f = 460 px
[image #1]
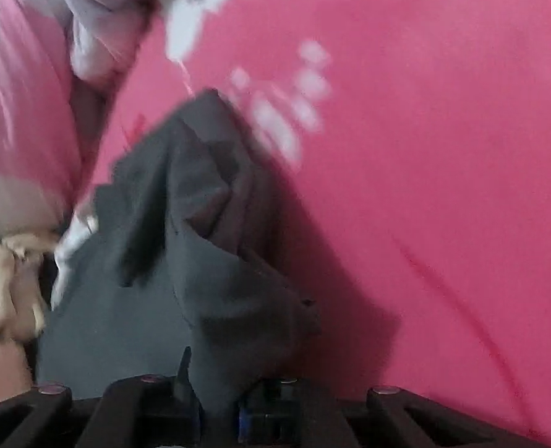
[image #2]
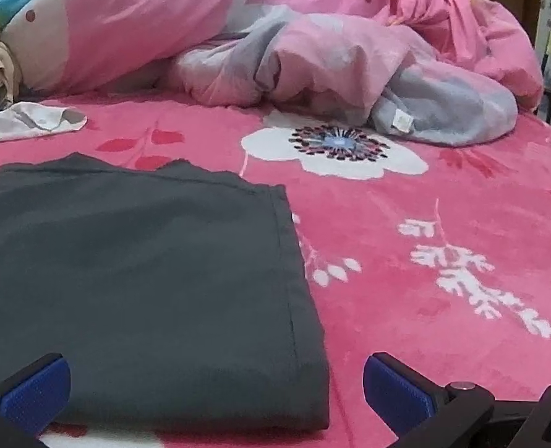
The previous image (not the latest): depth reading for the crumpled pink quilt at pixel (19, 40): 53 cm
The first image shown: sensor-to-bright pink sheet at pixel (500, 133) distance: 11 cm
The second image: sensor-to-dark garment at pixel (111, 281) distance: 26 cm
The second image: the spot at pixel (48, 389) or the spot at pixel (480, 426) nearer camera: the spot at pixel (480, 426)
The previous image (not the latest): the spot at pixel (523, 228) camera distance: 10 cm
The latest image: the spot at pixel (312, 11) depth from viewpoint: 76 cm
